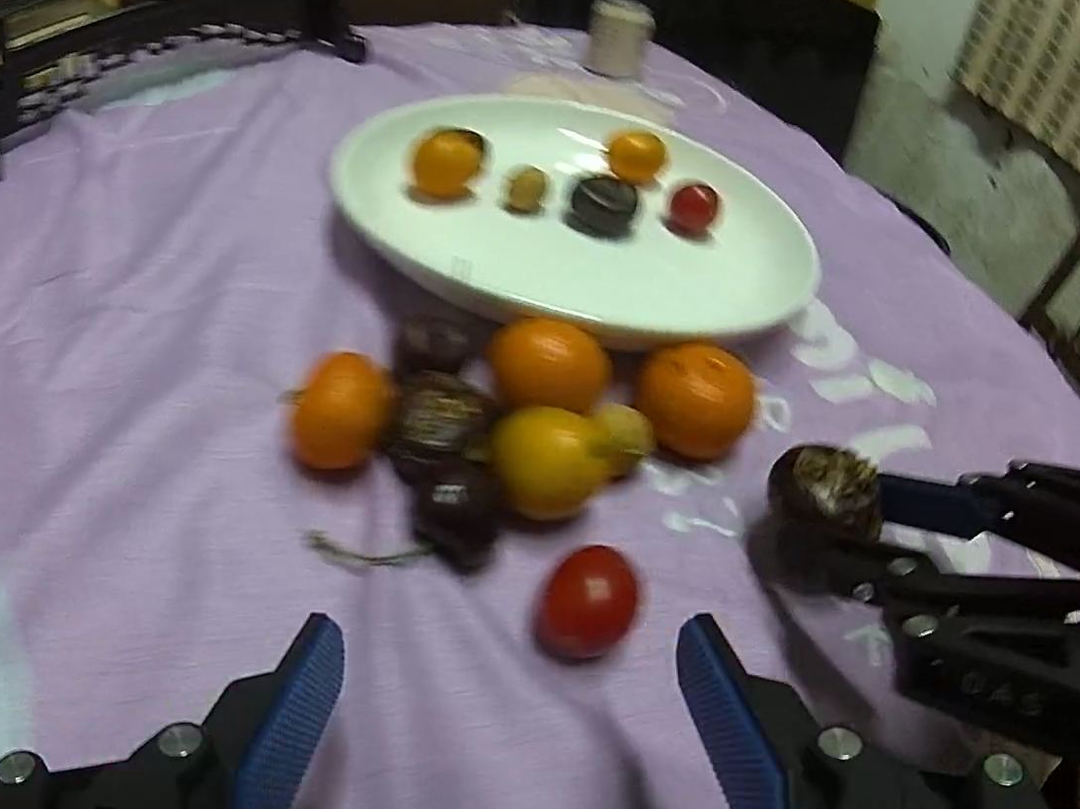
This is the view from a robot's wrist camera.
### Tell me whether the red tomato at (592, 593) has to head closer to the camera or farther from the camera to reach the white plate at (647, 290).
Farther

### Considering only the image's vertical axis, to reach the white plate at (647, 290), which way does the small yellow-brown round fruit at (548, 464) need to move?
Up

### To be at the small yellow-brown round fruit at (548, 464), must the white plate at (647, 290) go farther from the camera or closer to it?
Closer

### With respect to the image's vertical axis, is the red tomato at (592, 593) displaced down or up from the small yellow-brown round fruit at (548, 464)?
Down

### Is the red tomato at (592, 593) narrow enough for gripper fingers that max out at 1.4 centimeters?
No

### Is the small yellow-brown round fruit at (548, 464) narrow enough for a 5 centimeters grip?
Yes

